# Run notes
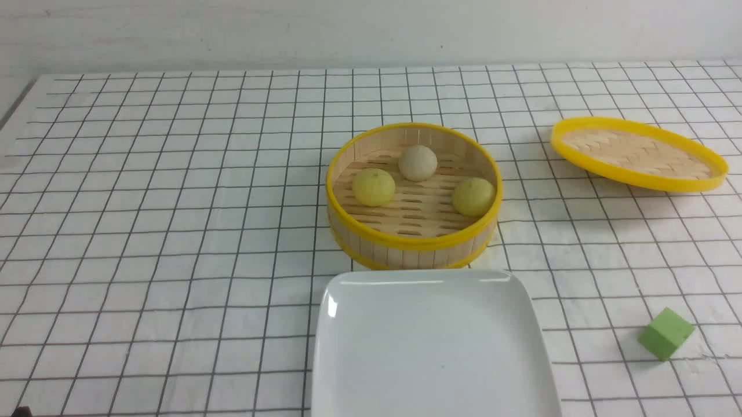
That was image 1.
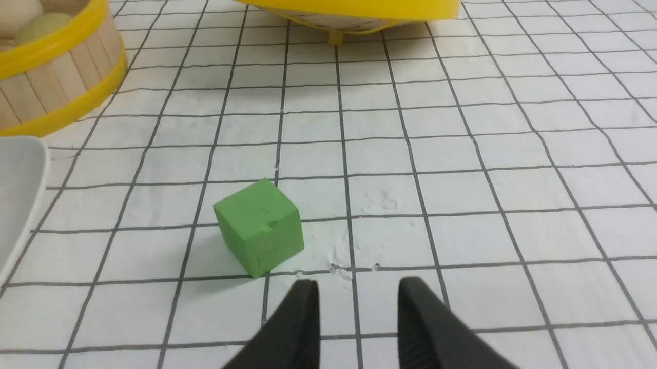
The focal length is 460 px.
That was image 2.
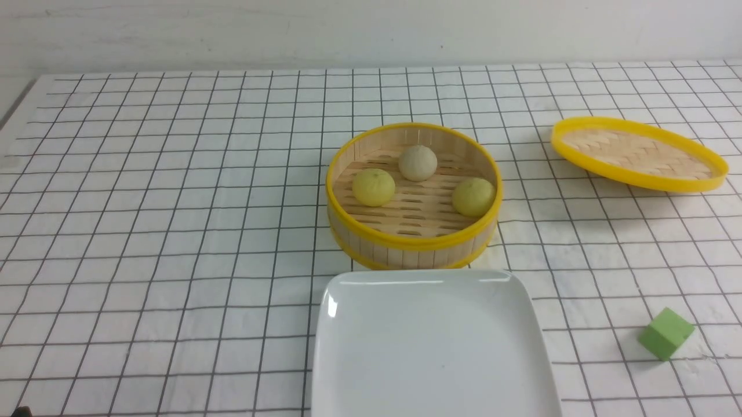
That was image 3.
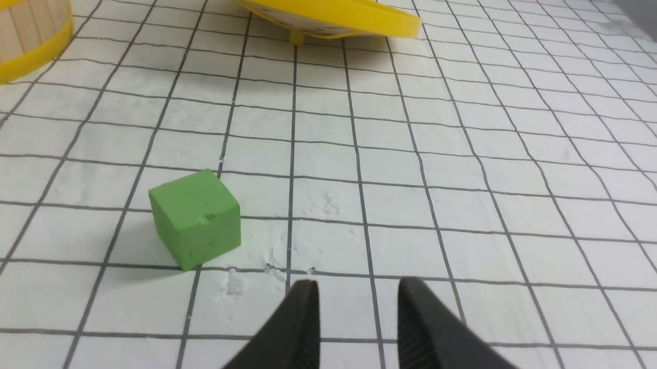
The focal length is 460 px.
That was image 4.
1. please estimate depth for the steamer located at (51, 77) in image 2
Maybe 346 mm.
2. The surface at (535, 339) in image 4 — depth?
Approximately 253 mm.
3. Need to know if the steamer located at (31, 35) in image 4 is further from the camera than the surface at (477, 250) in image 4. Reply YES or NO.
YES
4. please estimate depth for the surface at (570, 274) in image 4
Estimated at 291 mm.
